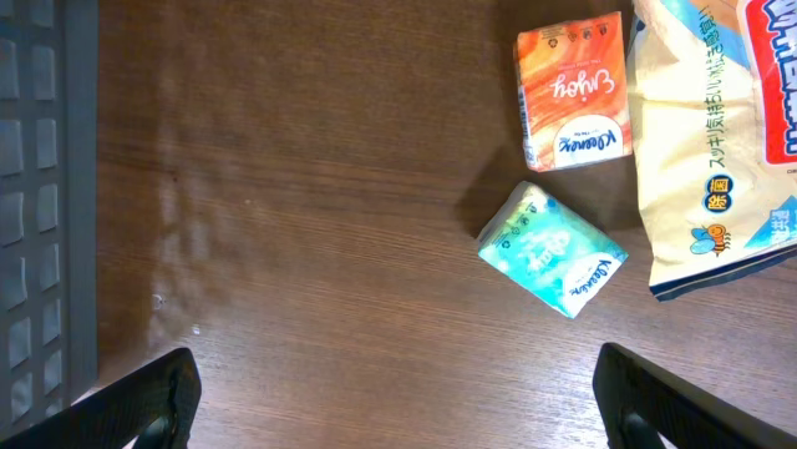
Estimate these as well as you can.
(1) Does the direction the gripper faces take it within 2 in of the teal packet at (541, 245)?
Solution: nope
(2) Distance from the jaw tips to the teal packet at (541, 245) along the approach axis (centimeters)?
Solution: 13.7 cm
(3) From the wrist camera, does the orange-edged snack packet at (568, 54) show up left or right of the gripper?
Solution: right
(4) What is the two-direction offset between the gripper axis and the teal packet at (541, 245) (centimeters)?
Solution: right: 8.3 cm, down: 4.2 cm
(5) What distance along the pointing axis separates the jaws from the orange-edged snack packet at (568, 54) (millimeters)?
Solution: 158 mm
